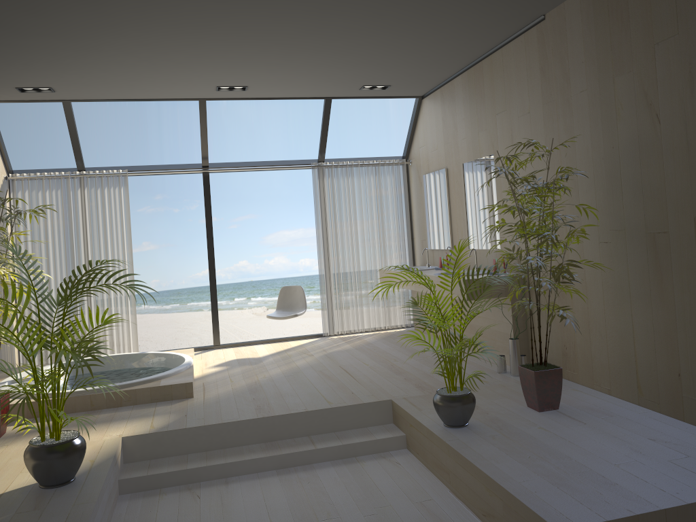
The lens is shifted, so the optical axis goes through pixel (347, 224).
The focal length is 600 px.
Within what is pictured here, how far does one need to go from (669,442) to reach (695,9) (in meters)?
2.29

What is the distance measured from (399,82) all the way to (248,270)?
11785 mm

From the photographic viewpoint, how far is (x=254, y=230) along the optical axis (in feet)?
56.7

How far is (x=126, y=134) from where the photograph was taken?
1635cm

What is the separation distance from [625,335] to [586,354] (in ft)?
1.52

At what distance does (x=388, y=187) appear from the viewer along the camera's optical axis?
24.4 feet

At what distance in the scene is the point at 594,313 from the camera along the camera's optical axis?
4177mm

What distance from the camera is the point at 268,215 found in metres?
17.3

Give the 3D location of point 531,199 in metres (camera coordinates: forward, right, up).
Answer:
(3.69, 1.12, 0.16)

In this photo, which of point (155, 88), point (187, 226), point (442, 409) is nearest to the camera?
point (442, 409)

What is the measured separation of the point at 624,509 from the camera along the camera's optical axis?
2.46 meters

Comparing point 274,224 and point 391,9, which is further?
point 274,224

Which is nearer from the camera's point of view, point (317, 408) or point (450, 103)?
point (317, 408)

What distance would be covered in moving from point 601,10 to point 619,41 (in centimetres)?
29

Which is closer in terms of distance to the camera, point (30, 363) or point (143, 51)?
point (30, 363)

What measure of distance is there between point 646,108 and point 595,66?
0.57 m

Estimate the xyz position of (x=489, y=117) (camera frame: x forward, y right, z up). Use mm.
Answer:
(5458, 1286, 970)

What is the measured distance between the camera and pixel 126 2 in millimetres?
3779

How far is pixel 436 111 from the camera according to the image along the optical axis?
6631mm

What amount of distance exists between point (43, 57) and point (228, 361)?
327cm

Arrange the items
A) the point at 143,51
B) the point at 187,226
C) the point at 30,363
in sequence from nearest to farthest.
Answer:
the point at 30,363
the point at 143,51
the point at 187,226

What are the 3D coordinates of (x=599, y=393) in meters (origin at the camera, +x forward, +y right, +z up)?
(4.12, 1.72, -1.16)

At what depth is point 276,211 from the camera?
17.4 metres
